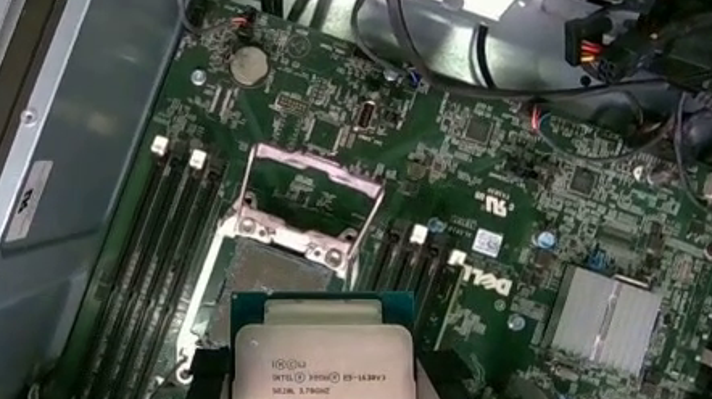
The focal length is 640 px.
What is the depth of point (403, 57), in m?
0.337
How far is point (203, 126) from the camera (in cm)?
33.5
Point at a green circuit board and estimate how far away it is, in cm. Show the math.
Pixel: (464, 171)
Endpoints: (120, 199), (686, 392)
Apparent size = √((686 - 120)² + (392 - 199)²) = 598 px
Physical size ≈ 30.1 cm
Depth = focal length · physical size / apparent size = 640 · 30.1 / 598 = 32.2 cm
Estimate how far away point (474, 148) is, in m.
0.327
